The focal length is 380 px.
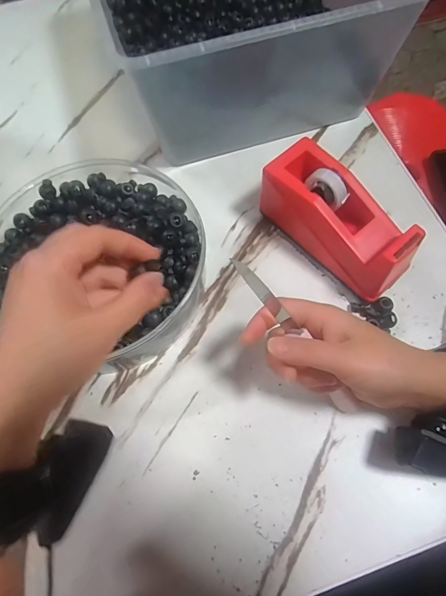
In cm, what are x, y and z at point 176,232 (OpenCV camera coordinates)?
(-4.3, -6.1, 35.0)

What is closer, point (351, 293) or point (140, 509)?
point (140, 509)

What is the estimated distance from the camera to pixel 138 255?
0.790 feet

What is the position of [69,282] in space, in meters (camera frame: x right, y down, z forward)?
(-0.082, -0.008, 0.203)

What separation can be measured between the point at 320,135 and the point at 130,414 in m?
0.369

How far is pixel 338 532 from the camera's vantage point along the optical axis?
0.283 metres

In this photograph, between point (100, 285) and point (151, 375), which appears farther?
point (151, 375)

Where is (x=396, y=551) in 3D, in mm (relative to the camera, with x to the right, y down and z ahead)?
(129, 188, 275)

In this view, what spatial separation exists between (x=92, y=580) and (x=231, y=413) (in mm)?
155

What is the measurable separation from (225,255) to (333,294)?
0.114 m

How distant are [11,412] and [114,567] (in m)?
0.175

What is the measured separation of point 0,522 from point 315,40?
1.562 ft

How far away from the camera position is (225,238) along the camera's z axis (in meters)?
0.393

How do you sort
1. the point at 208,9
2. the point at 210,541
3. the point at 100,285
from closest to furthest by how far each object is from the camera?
the point at 100,285
the point at 210,541
the point at 208,9

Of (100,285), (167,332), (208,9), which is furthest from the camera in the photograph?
(208,9)

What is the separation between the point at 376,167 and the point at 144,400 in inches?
13.77

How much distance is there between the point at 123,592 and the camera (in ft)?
0.896

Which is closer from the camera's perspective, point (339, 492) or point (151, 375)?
point (339, 492)

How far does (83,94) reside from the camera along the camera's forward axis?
0.489 meters

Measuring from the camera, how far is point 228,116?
424 millimetres

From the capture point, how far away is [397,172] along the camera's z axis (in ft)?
1.348

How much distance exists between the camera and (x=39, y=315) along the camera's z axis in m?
0.194

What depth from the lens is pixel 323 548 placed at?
0.920 ft
